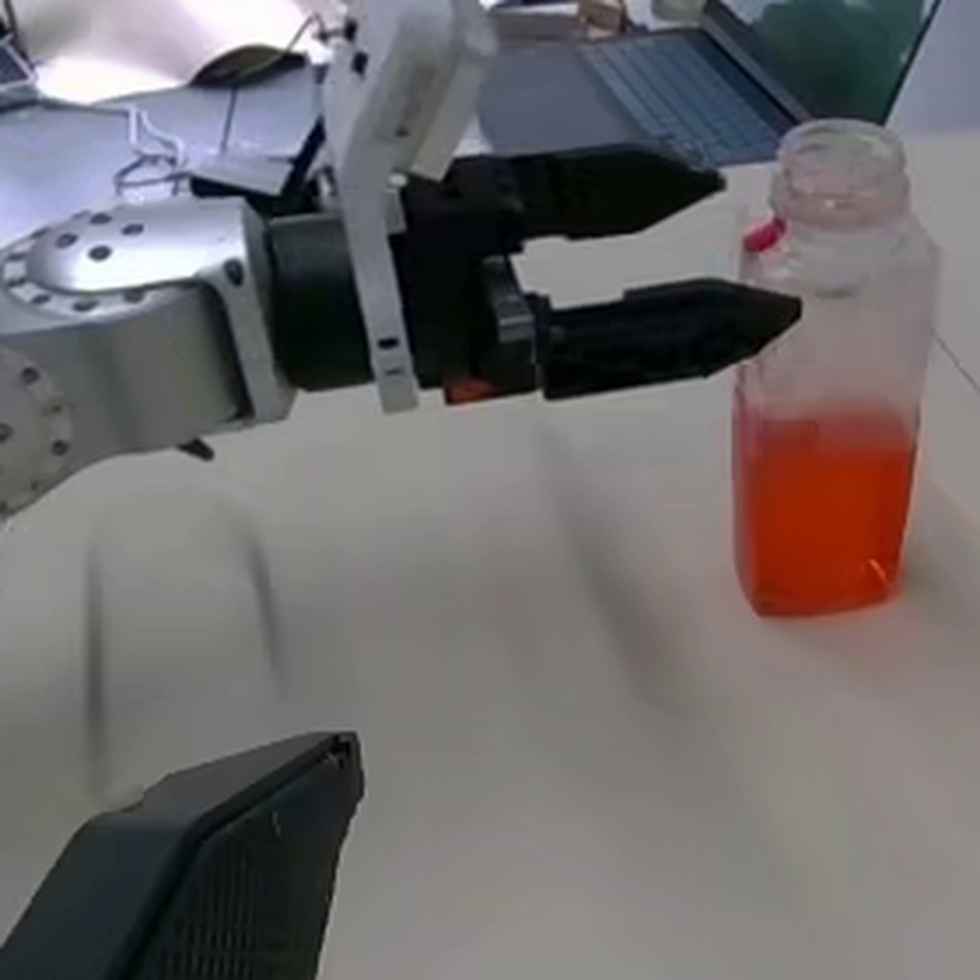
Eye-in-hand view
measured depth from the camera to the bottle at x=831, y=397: 16 in
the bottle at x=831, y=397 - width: 2 in
